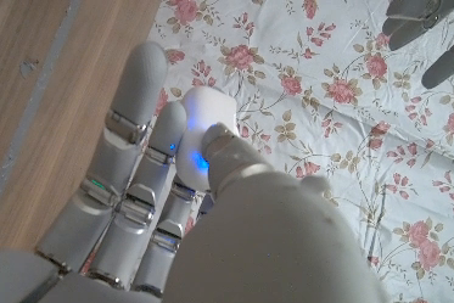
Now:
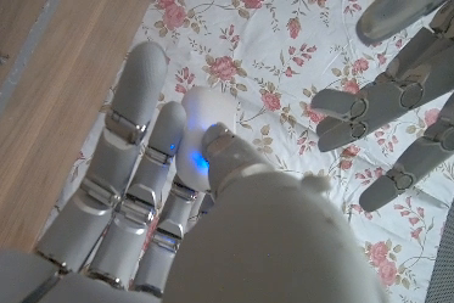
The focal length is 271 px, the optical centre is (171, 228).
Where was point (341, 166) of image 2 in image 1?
[370, 145]
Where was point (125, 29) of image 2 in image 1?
[140, 29]
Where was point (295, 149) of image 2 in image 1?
[319, 132]
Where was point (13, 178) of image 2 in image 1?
[45, 183]
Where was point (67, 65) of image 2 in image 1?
[89, 68]
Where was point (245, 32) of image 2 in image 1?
[259, 18]
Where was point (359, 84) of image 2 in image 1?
[385, 58]
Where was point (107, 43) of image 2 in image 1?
[124, 44]
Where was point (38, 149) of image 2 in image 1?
[65, 153]
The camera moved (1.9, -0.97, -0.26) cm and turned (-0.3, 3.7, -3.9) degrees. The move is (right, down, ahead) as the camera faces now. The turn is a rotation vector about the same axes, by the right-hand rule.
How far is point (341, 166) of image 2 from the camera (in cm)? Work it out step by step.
In image 1: (370, 145)
Lens distortion: small, but non-square pixels can throw off triangulation
Estimated depth ~ 64.3 cm
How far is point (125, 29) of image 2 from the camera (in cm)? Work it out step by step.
In image 1: (140, 29)
Lens distortion: small, but non-square pixels can throw off triangulation
Estimated depth ~ 53.4 cm
